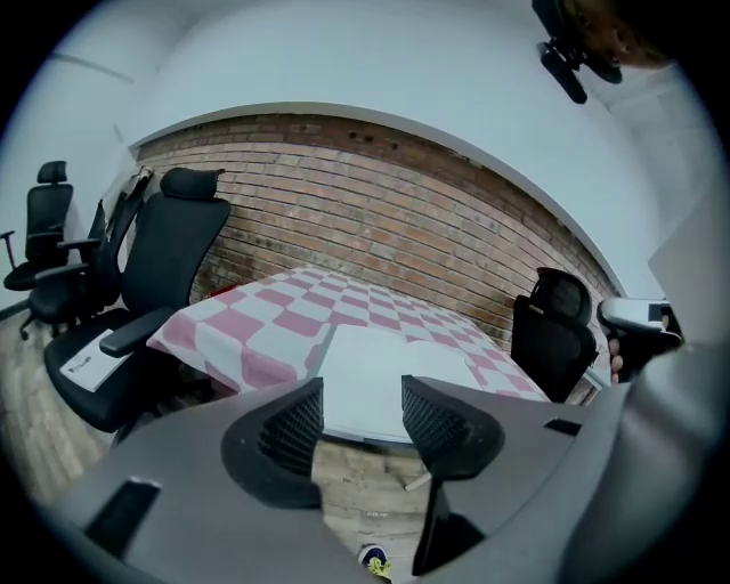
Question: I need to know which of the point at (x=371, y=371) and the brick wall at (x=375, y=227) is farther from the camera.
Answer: brick wall

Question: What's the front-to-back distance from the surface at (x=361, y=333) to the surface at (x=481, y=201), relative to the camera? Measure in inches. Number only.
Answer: 11.9

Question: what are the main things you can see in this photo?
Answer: office chairs, a table with a cloth, a brick wall, a gripper, part of a person

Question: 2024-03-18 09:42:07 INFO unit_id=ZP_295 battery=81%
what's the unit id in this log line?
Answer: ZP_295

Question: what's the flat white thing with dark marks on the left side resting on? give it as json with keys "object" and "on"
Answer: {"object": "flat white thing with dark marks", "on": "black chair seat"}

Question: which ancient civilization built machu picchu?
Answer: the inca

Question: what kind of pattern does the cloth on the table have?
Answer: it has a pink and white checkered pattern.

